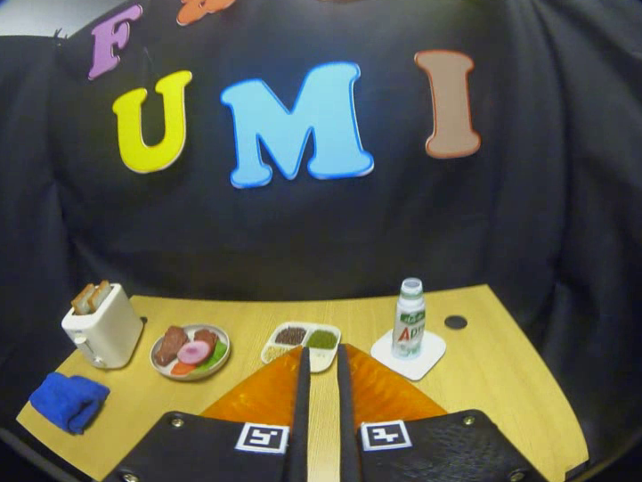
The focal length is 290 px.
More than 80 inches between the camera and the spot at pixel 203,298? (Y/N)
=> N.
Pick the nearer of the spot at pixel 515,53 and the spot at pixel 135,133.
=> The spot at pixel 515,53.
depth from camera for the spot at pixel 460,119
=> 23.5 inches.
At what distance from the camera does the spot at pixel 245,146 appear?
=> 27.1 inches.
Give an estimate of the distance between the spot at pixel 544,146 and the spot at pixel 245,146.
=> 30.8 inches.
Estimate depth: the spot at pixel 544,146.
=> 21.8 inches.
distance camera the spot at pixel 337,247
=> 29.7 inches.
